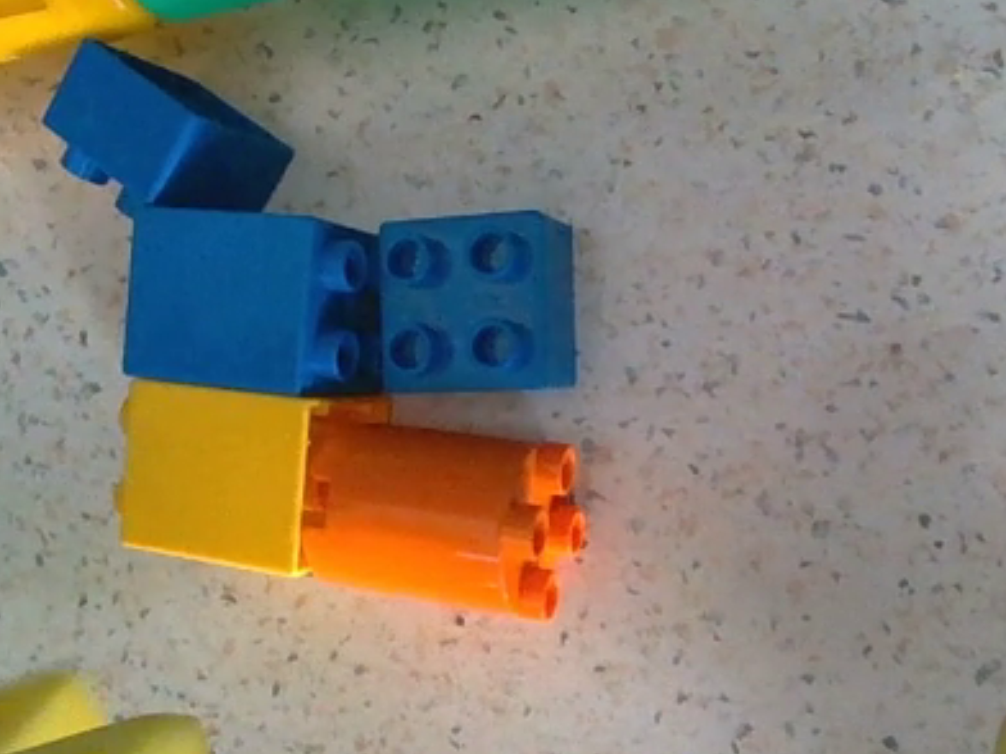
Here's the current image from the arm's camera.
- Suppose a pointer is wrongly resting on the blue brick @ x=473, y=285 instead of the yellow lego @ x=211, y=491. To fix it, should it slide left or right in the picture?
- Left
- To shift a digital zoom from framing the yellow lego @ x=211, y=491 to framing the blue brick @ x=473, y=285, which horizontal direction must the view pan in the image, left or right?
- Right
